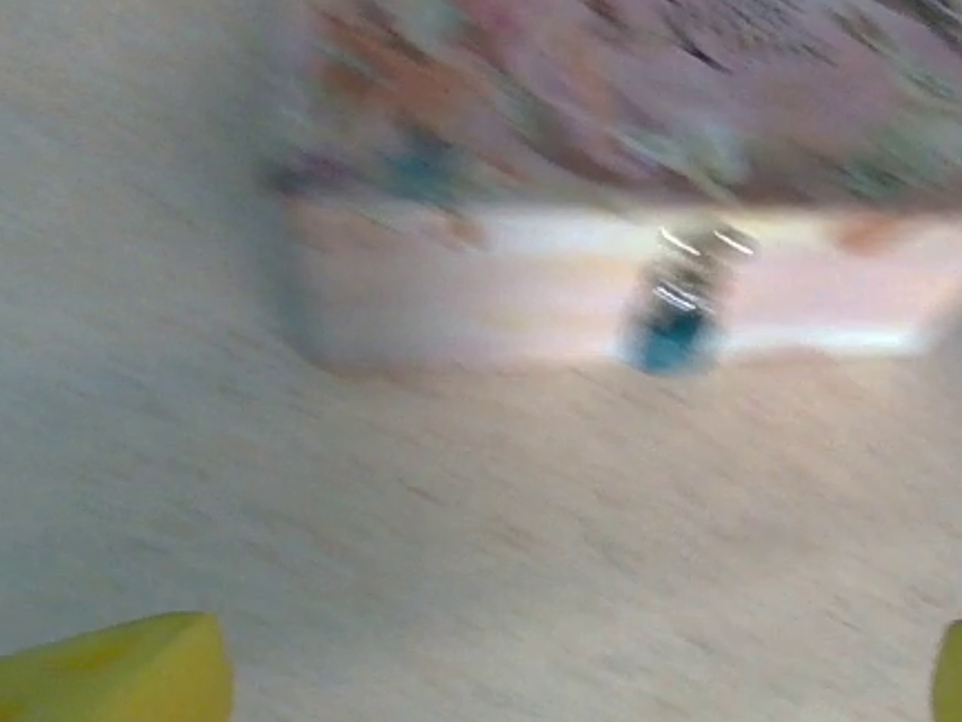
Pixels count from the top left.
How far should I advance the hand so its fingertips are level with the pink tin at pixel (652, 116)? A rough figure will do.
Still 8 in.

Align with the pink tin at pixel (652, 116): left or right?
Hmm, right.

